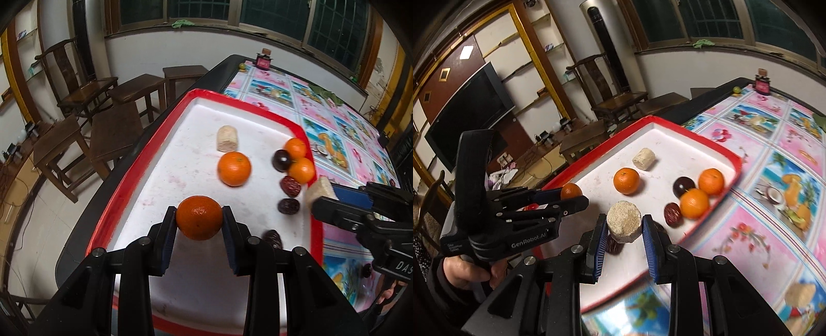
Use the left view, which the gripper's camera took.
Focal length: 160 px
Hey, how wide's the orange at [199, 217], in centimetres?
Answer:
Around 3.2 cm across.
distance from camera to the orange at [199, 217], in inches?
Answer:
3.9 in or so.
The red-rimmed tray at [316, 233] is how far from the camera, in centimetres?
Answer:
About 12.9 cm.
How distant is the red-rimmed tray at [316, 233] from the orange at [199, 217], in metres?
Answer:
0.138 m
